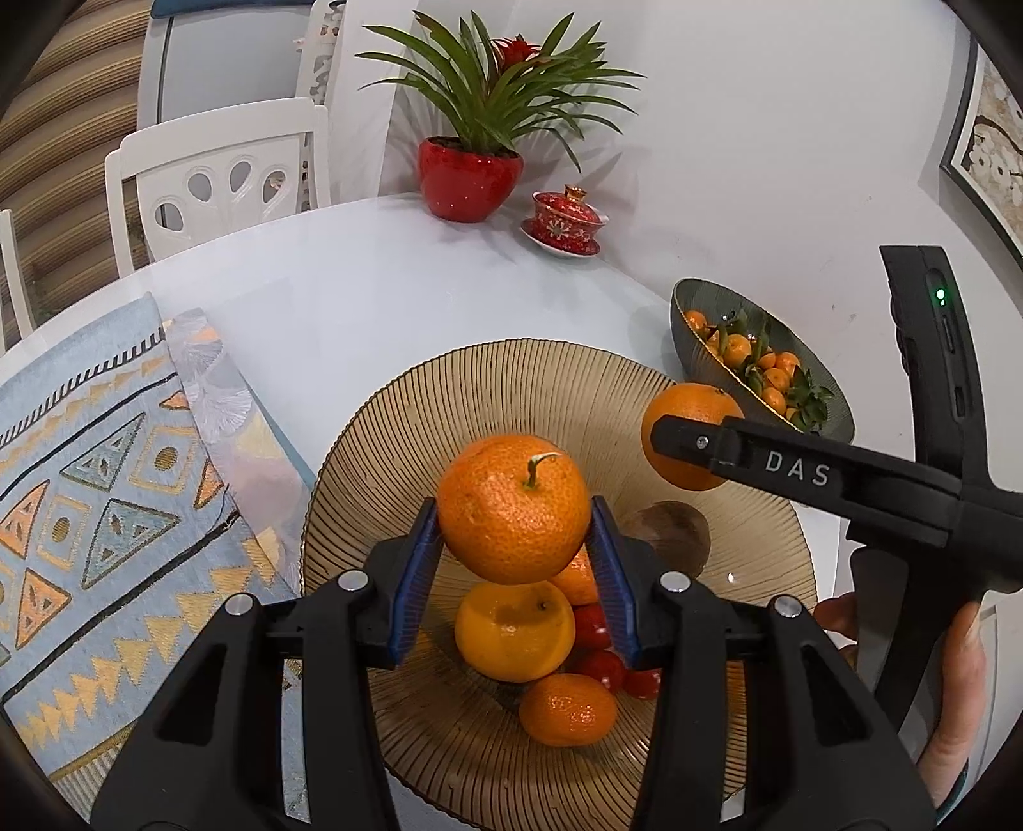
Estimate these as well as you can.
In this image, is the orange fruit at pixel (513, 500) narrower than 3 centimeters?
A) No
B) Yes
A
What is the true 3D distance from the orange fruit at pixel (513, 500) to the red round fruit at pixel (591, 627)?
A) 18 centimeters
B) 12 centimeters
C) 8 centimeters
B
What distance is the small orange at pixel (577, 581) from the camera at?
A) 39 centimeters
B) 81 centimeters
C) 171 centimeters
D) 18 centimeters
D
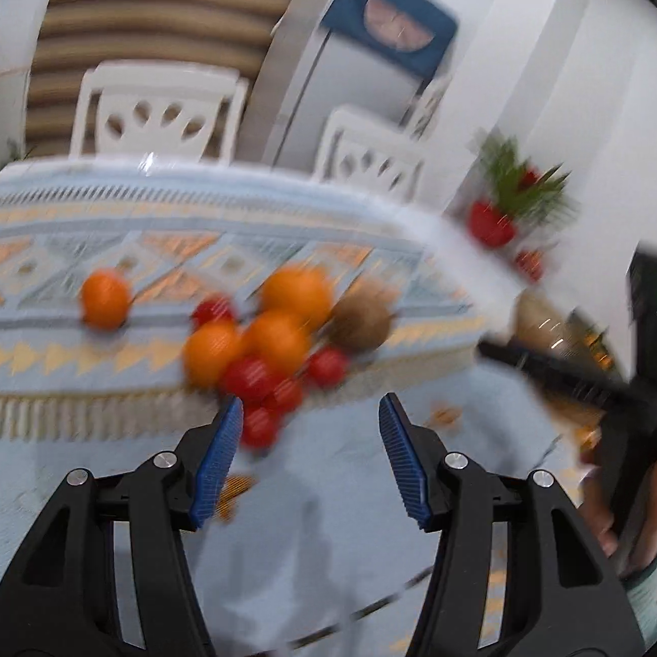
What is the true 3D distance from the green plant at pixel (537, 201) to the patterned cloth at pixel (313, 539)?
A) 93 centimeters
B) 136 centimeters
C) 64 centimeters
A
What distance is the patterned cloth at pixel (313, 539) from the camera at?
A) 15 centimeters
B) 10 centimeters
A
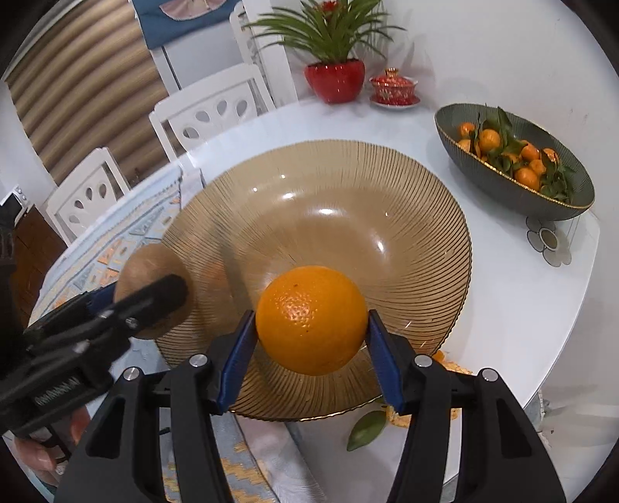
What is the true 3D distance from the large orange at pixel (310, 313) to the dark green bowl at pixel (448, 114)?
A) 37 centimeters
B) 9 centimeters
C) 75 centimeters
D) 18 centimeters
A
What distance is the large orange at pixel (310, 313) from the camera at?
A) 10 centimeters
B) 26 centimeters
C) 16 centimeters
A
